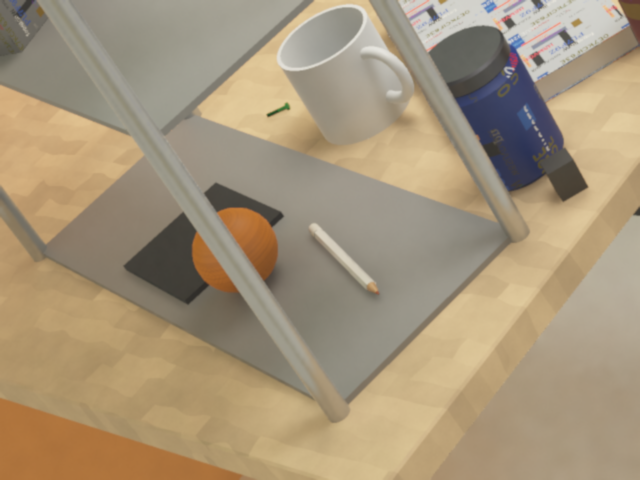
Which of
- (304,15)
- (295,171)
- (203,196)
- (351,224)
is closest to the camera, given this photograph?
(203,196)

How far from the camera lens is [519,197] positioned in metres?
1.51

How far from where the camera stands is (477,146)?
56.11 inches

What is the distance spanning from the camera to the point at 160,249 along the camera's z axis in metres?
1.69

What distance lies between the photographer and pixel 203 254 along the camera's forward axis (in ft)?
5.11

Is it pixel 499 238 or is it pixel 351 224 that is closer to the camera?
pixel 499 238

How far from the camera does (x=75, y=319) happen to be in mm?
1693

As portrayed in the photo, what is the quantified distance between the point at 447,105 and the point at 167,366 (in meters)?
0.33

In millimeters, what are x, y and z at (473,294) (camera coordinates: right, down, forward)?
(110, 39, 1450)

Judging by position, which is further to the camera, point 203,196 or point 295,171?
point 295,171

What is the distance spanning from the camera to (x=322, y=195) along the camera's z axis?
5.373 ft

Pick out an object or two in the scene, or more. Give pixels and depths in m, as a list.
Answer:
- block (564, 174): 1.469 m
- jar (499, 102): 1.471 m

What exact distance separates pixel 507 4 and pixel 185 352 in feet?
1.32

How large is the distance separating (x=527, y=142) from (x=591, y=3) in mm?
188

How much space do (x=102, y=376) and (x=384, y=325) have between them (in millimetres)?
266

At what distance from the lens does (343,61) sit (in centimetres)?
163.9

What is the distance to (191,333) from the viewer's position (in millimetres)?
1586

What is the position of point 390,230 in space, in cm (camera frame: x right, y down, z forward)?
(5.4, -0.7, 155.2)
